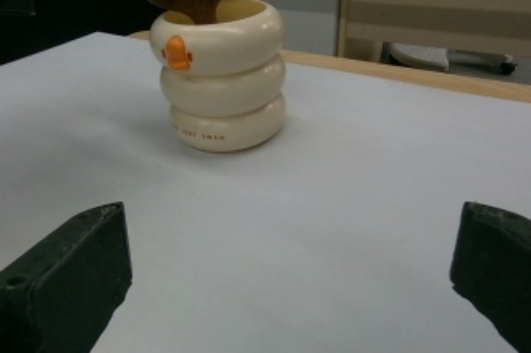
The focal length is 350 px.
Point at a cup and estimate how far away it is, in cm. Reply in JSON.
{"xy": [223, 73], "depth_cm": 24.6}
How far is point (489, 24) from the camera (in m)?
1.141
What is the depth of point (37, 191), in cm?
26.9
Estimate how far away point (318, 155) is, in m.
0.281
